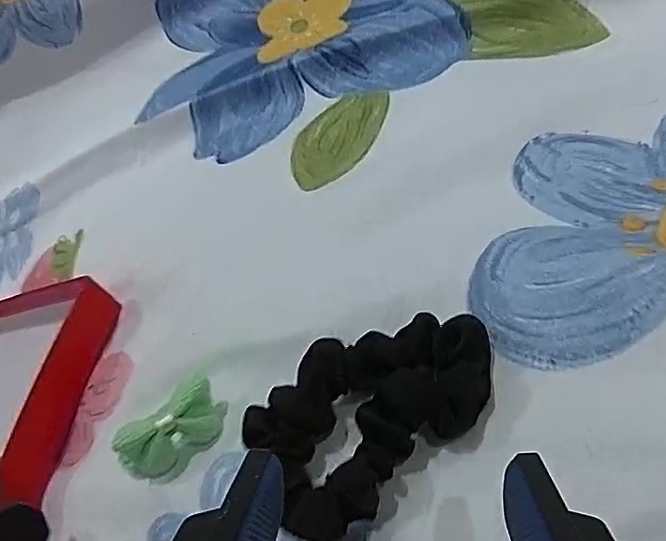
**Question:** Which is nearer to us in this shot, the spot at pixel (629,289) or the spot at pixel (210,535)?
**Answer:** spot at pixel (210,535)

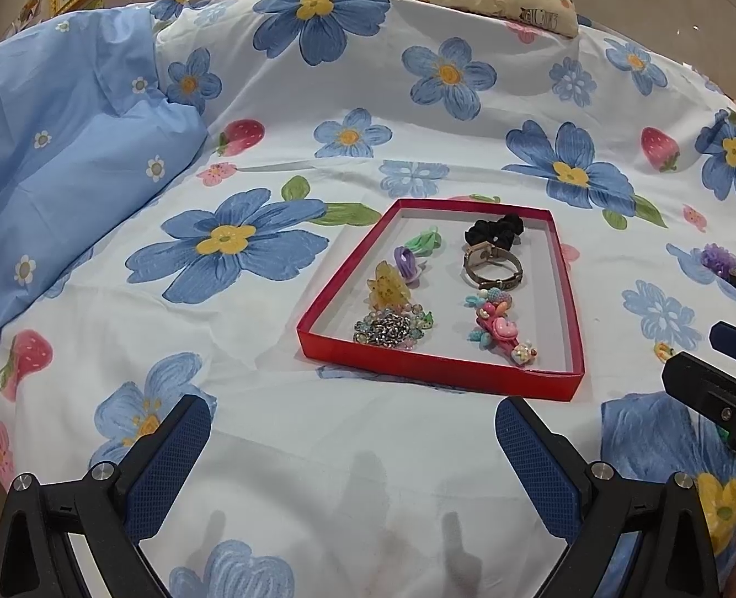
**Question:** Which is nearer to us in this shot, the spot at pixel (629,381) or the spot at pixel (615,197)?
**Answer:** spot at pixel (629,381)

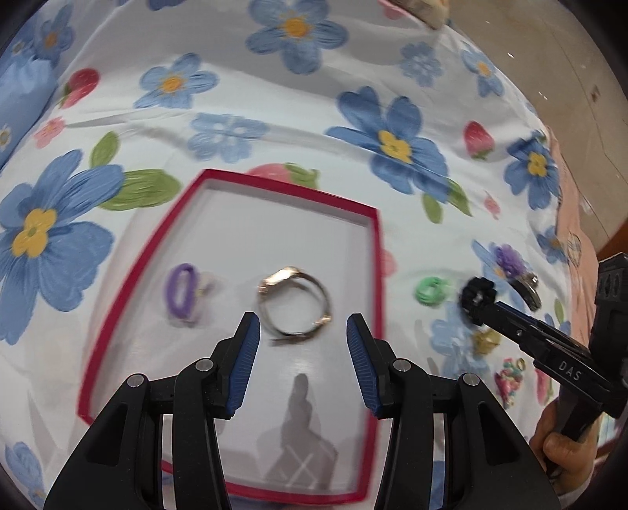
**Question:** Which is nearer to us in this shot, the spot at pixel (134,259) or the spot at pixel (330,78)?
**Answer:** spot at pixel (134,259)

